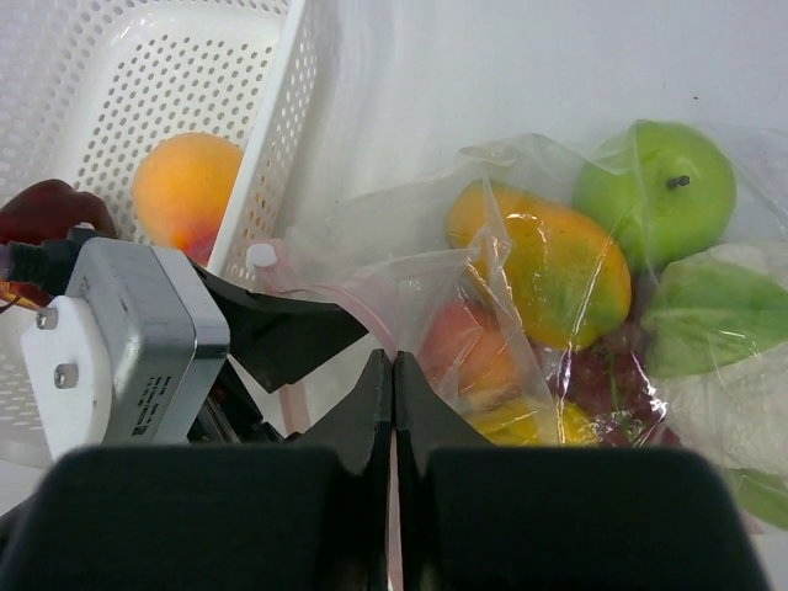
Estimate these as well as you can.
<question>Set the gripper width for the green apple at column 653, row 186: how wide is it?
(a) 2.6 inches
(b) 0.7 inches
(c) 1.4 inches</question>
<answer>a</answer>
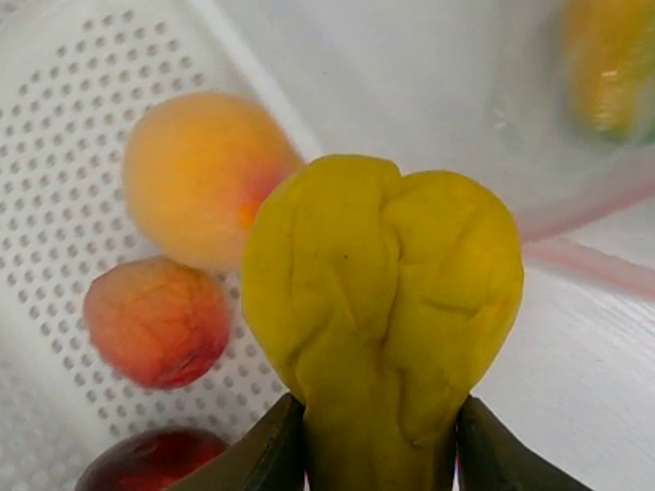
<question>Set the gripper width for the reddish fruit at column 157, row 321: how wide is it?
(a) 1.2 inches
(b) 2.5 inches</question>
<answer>b</answer>
